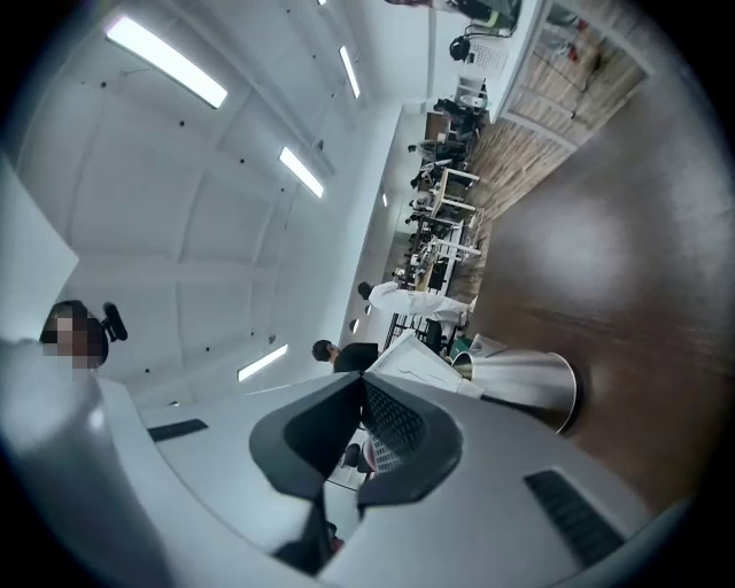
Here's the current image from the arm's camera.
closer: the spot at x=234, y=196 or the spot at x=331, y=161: spot at x=234, y=196
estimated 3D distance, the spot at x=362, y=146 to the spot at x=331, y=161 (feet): 3
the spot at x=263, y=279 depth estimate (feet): 11
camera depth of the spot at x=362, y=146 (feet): 13
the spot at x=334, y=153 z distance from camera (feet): 13
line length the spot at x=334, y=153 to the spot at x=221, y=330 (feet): 16
